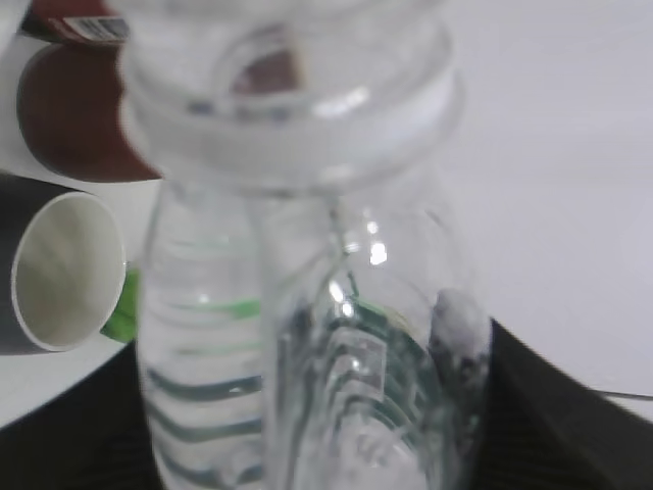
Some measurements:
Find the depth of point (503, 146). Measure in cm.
Close to 47.5 cm.
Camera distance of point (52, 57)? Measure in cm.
It's about 30.0 cm away.
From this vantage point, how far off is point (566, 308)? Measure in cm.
I'd say 48.9 cm.
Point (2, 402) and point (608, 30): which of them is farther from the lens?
I'd go with point (608, 30).
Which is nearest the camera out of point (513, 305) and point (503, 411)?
Point (503, 411).
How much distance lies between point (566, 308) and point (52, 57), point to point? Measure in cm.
They're about 47.4 cm apart.
